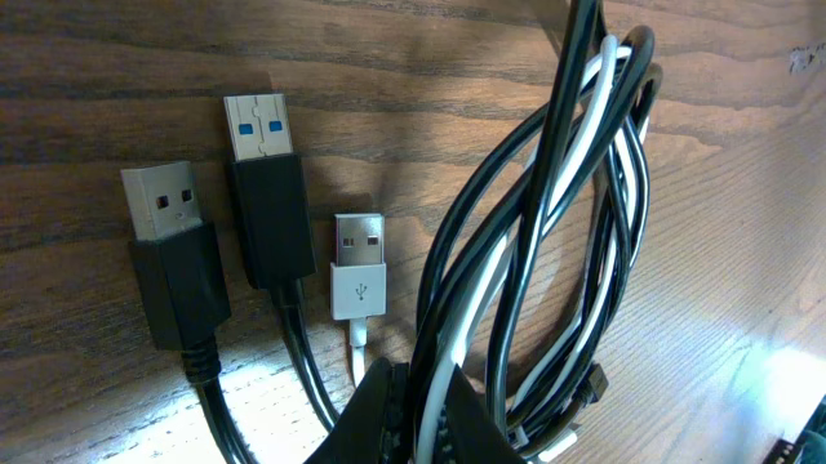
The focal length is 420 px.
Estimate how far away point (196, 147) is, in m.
0.084
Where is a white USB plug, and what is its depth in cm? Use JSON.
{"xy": [359, 268], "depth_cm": 10.4}
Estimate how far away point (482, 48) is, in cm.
12.2
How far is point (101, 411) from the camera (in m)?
0.082
